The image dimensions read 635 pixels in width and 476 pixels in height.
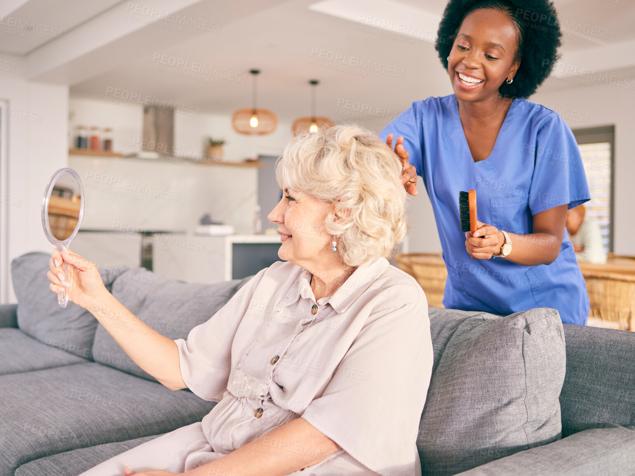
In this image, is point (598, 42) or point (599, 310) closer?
point (599, 310)

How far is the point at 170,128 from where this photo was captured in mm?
7339

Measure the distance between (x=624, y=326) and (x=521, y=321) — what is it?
2335 millimetres

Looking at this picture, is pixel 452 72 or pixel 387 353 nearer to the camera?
pixel 387 353

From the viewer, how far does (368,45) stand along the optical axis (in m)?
4.69

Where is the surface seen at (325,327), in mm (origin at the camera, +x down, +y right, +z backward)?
(180, 17, -1107)

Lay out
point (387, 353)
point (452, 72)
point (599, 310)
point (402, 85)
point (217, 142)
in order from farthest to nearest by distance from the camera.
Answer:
point (217, 142) > point (402, 85) > point (599, 310) > point (452, 72) > point (387, 353)

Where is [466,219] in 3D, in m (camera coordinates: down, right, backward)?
(-0.04, 0.35, -1.30)

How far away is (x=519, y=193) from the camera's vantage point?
143 centimetres

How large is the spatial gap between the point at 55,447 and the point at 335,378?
1.06 metres

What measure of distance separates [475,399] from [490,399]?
31 mm

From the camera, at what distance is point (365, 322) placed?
1054 mm

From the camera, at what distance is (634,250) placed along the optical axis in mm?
5489

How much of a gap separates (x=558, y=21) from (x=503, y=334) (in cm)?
95

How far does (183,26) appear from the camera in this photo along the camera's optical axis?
362cm

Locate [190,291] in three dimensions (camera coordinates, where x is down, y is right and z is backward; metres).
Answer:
(0.23, -0.53, -2.29)

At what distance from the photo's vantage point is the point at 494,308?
1498mm

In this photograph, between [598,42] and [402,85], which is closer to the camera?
[598,42]

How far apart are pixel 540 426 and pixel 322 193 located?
0.63 meters

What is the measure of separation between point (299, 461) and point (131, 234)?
20.7ft

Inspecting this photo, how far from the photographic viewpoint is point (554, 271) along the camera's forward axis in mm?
1432

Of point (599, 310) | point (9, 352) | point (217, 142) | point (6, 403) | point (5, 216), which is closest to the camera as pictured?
point (6, 403)

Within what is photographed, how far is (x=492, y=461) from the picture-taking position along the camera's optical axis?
3.08 ft
